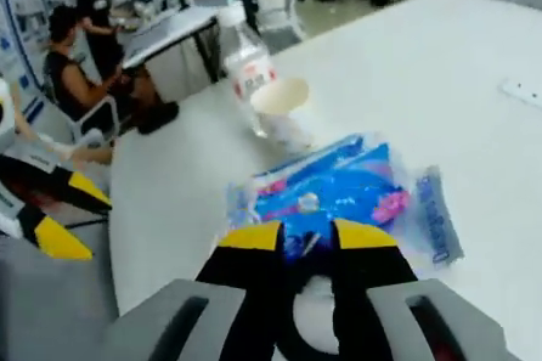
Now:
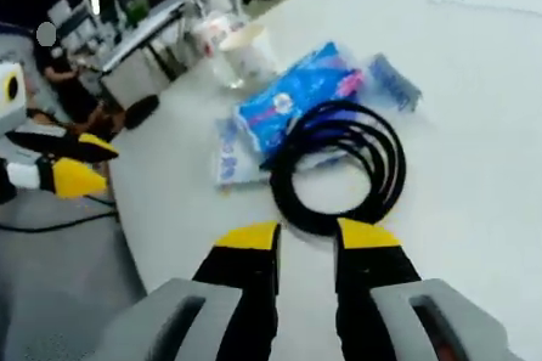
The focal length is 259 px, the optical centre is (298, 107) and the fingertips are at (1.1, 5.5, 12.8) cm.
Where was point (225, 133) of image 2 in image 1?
[233, 211]
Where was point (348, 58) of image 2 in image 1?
[397, 170]
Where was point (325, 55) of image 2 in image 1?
[372, 157]
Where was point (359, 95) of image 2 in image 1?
[397, 223]
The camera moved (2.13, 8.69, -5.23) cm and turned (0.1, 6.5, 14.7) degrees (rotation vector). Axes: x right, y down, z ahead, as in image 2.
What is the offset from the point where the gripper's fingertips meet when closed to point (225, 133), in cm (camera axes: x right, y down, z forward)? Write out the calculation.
In image 1: (233, 211)
Lens distortion: too large to triangulate
Depth by eye ≈ 27.7 cm
Right of the camera ≈ -8.1 cm
Down from the camera ≈ 2.9 cm
From the fingertips = (right, down, depth) − fingertips = (-8.1, 2.9, 27.7) − (1.1, 5.5, 12.8) = (-9.2, -2.6, 14.9) cm
Between the fingers? no
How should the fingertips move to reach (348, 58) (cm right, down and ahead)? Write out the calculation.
In image 1: (397, 170)
Lens distortion: small
Without the rotation = (397, 170) rotated by (-0.1, -6.5, -14.7) degrees = (377, 146)
Disparity in y = 146 − 58 = 88 px
Pixels from centre = 146 − 107 = 39 px
Depth = (focal length × move down − pixels from centre × move ahead) ÷ disparity = (259 × 8.69 − 39 × (-5.23)) ÷ 88 = (2250.71 − (-203.97)) ÷ 88 = 2454.68 ÷ 88 = 27.9 cm
Right of the camera = (x − centre x) × depth ÷ focal length = (348 − 298) × 27.9 ÷ 259 = 5.4 cm
Down from the camera = (y − centre y) × depth ÷ focal length = (58 − 107) × 27.9 ÷ 259 = -5.3 cm
From the fingertips = (right, down, depth) − fingertips = (5.4, -5.3, 27.9) − (1.1, 5.5, 12.8) = (4.3, -10.8, 15.1) cm
Between the fingers? no
